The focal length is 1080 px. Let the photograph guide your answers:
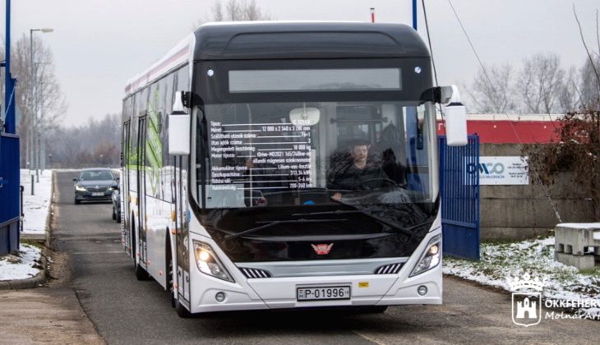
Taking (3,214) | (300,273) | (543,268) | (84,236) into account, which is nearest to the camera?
(300,273)

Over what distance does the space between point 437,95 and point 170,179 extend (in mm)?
3265

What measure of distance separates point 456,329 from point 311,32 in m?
3.34

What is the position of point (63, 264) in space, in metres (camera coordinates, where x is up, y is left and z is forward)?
(-1.77, 4.53, 20.73)

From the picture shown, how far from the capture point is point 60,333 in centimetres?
1125

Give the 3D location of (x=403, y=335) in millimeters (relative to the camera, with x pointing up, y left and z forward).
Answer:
(-1596, -1017, 10578)

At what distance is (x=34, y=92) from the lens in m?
73.5

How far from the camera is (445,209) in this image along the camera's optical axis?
774 inches

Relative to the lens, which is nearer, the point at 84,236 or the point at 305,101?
the point at 305,101

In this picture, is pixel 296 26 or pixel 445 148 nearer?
pixel 296 26

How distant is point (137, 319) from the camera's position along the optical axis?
1228 cm

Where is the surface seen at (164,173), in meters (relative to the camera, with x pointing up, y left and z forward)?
(-0.01, 1.60, 12.76)

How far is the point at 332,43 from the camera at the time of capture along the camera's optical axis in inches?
416

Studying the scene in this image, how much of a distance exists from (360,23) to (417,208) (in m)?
1.99

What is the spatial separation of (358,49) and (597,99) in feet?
36.2

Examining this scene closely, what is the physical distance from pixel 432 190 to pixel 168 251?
361 cm

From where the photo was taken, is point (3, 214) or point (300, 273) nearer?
point (300, 273)

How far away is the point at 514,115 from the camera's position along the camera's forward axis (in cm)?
3512

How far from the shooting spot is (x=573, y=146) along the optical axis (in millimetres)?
20547

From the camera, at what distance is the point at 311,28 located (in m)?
10.7

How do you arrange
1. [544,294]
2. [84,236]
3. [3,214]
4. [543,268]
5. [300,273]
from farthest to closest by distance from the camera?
[84,236], [3,214], [543,268], [544,294], [300,273]

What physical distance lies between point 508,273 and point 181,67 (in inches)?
255

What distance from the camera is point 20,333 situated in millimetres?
11195
